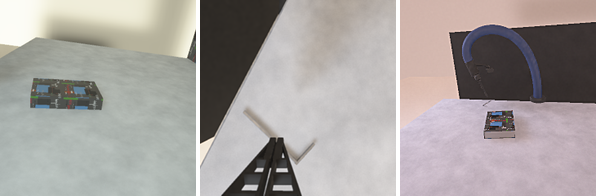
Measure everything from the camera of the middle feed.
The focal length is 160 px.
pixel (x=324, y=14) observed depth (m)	0.184
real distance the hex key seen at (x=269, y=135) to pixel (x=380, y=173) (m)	0.137
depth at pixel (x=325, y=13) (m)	0.185
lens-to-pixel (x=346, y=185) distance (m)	0.178
